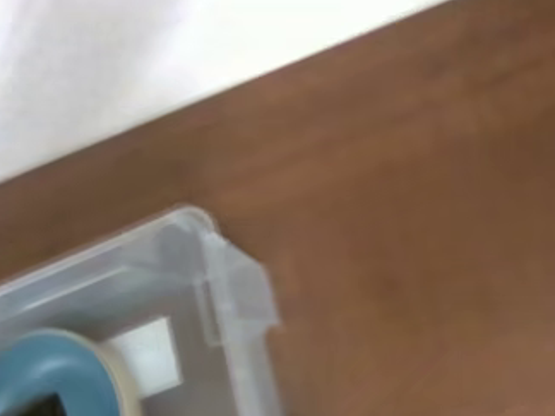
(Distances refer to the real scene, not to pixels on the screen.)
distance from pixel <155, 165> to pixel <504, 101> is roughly 38.6 cm
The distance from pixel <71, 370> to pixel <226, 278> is 24.6 cm.
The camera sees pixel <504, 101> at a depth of 50.7 cm.
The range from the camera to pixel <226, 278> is 44.5 cm.
